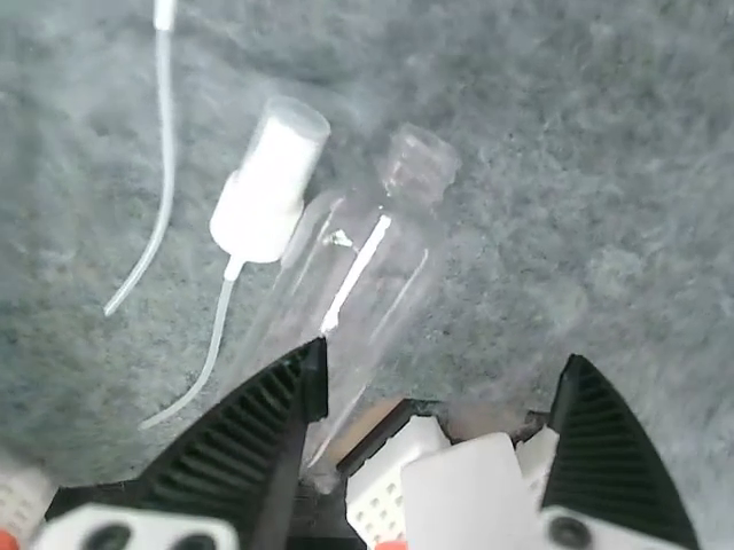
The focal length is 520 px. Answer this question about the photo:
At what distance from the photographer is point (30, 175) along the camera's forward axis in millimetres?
156

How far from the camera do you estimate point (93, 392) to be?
0.639ft

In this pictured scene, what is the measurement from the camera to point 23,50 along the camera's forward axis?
141mm

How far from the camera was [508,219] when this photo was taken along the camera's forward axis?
167 mm

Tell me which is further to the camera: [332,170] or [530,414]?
[530,414]

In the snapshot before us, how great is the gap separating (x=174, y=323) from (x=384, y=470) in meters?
0.10

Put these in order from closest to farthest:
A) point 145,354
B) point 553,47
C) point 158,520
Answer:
point 158,520 < point 553,47 < point 145,354

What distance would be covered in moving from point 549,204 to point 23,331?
18.5 cm

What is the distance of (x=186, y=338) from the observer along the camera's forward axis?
0.18m

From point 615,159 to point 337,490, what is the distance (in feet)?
0.56

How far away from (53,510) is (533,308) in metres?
0.21

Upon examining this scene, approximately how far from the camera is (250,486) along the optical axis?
8.6cm

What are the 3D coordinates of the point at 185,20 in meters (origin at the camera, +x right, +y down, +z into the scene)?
(-0.052, -0.069, 0.139)

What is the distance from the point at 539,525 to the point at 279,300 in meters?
0.12

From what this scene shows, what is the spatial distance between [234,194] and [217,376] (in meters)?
0.08

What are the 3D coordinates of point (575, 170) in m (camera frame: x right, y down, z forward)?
(0.061, -0.033, 0.160)

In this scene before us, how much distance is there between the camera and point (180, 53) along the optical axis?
0.14 m

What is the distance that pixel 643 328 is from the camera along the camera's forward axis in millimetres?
190

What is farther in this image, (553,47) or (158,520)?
(553,47)

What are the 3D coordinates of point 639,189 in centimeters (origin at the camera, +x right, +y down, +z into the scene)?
(8.3, -2.7, 16.4)

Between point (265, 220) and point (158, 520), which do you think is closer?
point (158, 520)

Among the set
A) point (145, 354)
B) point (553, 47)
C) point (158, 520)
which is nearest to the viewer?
point (158, 520)

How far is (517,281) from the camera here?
0.18 meters
